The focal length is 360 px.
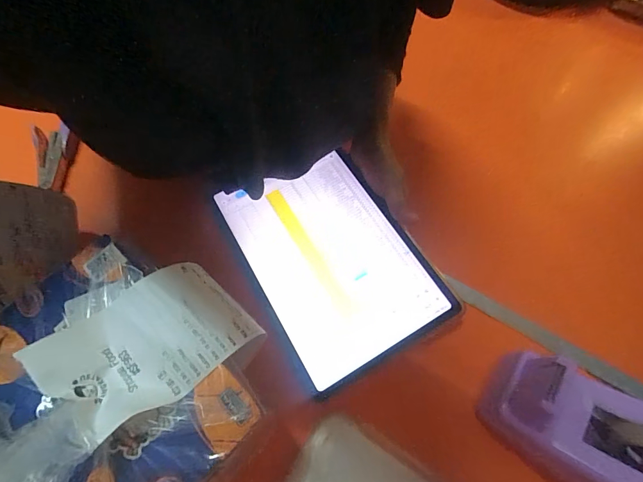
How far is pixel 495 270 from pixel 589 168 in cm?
30.7

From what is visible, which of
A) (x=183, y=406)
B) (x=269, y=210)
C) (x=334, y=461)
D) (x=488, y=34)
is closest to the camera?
(x=183, y=406)

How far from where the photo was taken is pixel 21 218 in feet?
0.970

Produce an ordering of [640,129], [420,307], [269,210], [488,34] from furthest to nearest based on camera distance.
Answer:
1. [488,34]
2. [640,129]
3. [269,210]
4. [420,307]

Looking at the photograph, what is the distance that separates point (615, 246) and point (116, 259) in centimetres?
82.5

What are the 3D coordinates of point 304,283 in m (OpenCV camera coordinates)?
(-0.017, 0.044, 0.369)

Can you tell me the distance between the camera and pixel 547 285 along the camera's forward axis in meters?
0.778

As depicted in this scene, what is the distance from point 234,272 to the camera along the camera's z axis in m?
0.371

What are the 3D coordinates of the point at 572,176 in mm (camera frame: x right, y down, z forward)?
(577, -148, 829)

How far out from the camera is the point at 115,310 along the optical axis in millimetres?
239

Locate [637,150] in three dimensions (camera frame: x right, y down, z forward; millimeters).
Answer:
(662, -190, 756)

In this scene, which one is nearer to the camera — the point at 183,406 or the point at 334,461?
the point at 183,406

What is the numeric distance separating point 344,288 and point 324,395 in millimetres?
101

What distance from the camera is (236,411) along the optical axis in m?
0.222

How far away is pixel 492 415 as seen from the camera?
30.1 cm

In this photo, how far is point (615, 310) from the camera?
0.623 metres

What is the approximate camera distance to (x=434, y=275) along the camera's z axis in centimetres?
35.6

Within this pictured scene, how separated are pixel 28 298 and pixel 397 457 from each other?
0.980ft

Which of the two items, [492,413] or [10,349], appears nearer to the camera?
[10,349]

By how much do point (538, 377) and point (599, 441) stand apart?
0.196 feet

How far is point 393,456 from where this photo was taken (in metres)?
0.291

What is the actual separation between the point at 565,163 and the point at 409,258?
2.386 ft

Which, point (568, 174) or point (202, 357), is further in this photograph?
point (568, 174)
